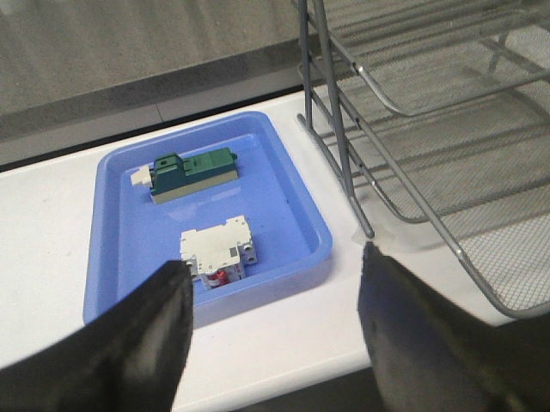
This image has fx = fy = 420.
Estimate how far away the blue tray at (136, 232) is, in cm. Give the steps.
Physical size ≈ 26.2 cm
Edge pixels: (90, 247), (302, 183)
Apparent size = √((302 - 90)² + (247 - 183)²) = 221 px
Distance = focal length × physical size / apparent size = 420 × 26.2 / 221 = 49.8 cm
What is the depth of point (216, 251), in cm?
44.4
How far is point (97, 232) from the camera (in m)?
0.516
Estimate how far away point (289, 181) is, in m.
0.530
